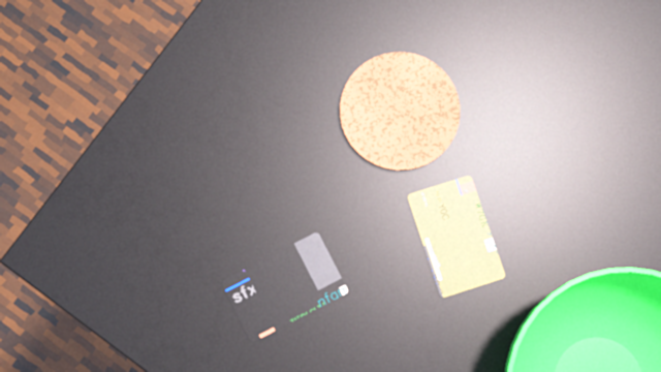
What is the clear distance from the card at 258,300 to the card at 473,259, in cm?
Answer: 6.9 cm
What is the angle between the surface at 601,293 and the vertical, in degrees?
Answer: 36°
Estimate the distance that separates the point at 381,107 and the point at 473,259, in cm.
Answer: 14.2 cm
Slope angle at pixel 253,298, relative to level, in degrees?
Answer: 0°
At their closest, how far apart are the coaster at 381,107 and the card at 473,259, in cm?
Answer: 1.8 cm
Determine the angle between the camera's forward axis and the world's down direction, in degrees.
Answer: 8°
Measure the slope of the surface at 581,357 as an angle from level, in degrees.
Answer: 0°
